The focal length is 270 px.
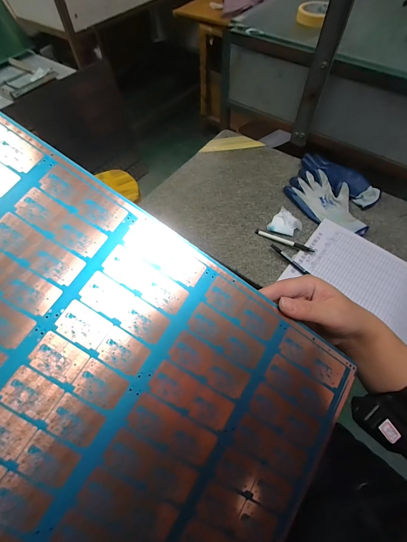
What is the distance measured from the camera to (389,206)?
0.645 m

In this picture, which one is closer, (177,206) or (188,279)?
(188,279)

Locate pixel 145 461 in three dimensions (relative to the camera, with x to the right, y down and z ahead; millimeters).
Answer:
(-45, 148, 205)

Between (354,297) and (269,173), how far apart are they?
389mm

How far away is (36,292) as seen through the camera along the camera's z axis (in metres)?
0.210

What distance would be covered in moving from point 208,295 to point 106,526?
0.186 meters

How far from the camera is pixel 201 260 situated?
0.247 m

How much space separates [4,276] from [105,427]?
141 mm

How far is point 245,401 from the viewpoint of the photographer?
0.771 feet

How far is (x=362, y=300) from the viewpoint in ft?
1.710

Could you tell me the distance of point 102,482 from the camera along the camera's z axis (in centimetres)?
19.6

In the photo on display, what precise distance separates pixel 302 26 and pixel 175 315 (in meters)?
0.775

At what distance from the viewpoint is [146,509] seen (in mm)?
200

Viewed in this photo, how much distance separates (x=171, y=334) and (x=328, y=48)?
643 millimetres

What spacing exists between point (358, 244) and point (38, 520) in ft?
2.104

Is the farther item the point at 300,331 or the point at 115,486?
the point at 300,331

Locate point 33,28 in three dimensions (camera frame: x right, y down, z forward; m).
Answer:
(-0.696, -0.994, 1.088)

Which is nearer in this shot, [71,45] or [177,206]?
[177,206]

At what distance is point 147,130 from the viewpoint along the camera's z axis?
5.517 ft

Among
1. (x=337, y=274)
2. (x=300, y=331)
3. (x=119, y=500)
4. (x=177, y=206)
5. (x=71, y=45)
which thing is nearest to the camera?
(x=119, y=500)

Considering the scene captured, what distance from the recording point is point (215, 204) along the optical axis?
2.178 feet

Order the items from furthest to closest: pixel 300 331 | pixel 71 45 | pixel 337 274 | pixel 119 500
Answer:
1. pixel 71 45
2. pixel 337 274
3. pixel 300 331
4. pixel 119 500

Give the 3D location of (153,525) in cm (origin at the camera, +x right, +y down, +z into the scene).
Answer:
(-3.7, 19.2, 20.0)
